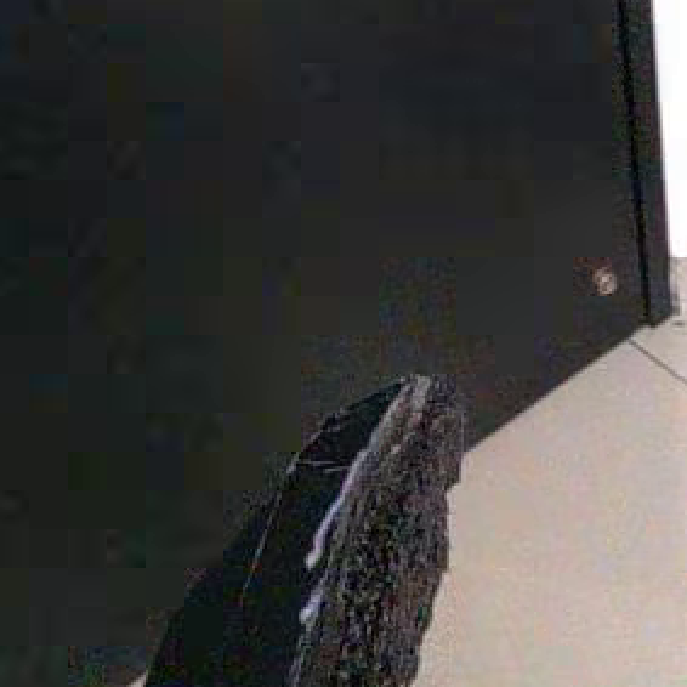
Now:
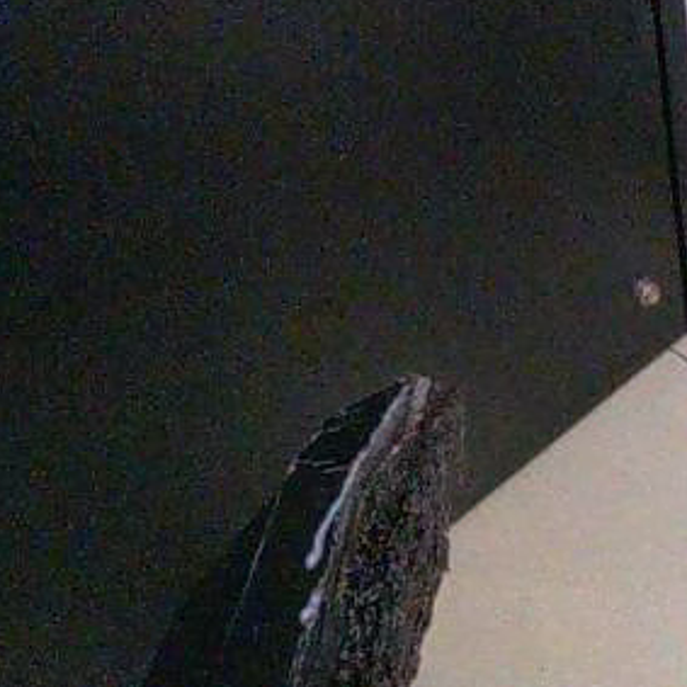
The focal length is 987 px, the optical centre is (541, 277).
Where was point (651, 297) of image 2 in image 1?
[609, 287]
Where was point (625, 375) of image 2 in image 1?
[581, 364]
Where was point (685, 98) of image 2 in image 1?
[651, 91]
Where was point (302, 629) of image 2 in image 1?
on the gripper
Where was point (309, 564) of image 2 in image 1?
on the gripper
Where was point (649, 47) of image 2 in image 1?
[615, 37]
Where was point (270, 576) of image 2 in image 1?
on the gripper
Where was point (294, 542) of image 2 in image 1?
on the gripper
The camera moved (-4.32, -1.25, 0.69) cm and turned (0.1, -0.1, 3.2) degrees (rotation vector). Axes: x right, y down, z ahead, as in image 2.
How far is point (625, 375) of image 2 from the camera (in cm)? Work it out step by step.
Same point in image 1: (581, 364)
Lens distortion: small
Corrected for the turn = (581, 364) rotated by (-0.1, 0.1, -3.2) degrees = (588, 363)
Disparity in x = 588 - 625 = -37 px
Pixels from centre = 588 - 541 = 47 px
Depth = (focal length * move right - pixels from centre * move ahead) / disparity = (987 * (-4.32) - 47 * 0.69) / (-37) = (-4263.84 - 32.43) / (-37) = -4296.27 / (-37) = 116.1 cm
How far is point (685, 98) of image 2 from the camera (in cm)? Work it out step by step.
Same point in image 1: (651, 91)
Lens distortion: small
Corrected for the turn = (651, 91) rotated by (-0.1, 0.1, -3.2) degrees = (642, 87)
Disparity in x = 642 - 685 = -43 px
Pixels from centre = 642 - 541 = 101 px
Depth = (focal length * move right - pixels from centre * move ahead) / disparity = (987 * (-4.32) - 101 * 0.69) / (-43) = (-4263.84 - 69.69) / (-43) = -4333.53 / (-43) = 100.8 cm
